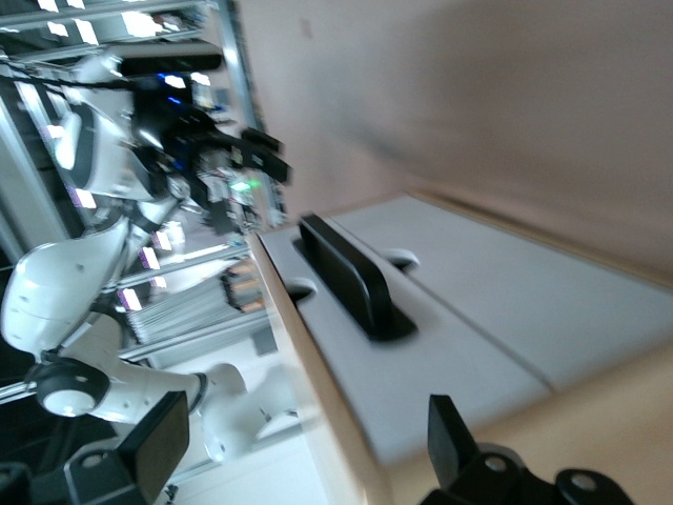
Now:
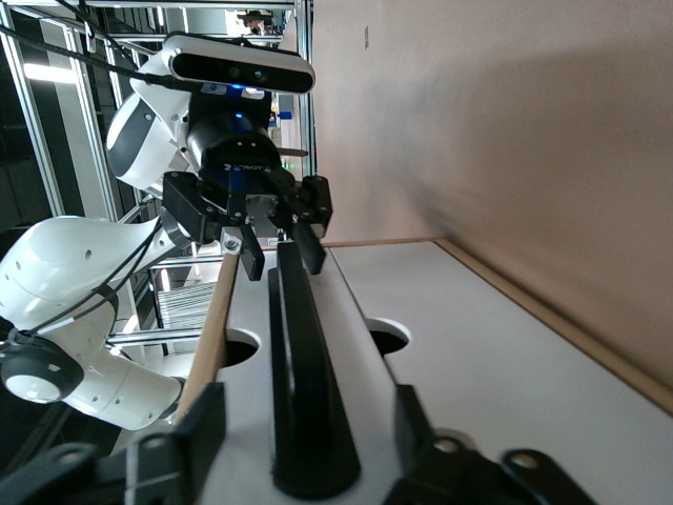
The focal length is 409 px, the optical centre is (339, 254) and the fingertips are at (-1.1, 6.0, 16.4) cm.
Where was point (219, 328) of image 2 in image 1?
[282, 281]
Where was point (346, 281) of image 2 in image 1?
[353, 234]
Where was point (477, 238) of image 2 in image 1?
[444, 184]
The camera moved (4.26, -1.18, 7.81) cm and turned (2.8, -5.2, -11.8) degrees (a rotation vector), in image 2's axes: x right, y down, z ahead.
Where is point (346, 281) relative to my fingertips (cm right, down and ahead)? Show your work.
Match in image 1: (353, 234)
Lens distortion: small
Without the rotation = (353, 234) rotated by (-2.8, 5.2, 11.8) degrees = (392, 261)
Disparity in x = 392 - 346 = 46 px
Pixels from centre = 392 - 339 = 53 px
Depth = (focal length · move right - pixels from centre · move ahead) / disparity = (409 · 4.26 - 53 · 7.81) / 46 = (1742.34 - 413.93) / 46 = 1328.41 / 46 = 28.9 cm
Right of the camera = (x - centre x) · depth / focal length = (346 - 339) · 28.9 / 409 = 0.5 cm
Down from the camera = (y - centre y) · depth / focal length = (281 - 254) · 28.9 / 409 = 1.9 cm
Offset = (right, down, depth) - fingertips = (0.5, 1.9, 28.9) - (-1.1, 6.0, 16.4) = (1.6, -4.1, 12.5) cm
If I closed now, would that point be between the fingertips? no
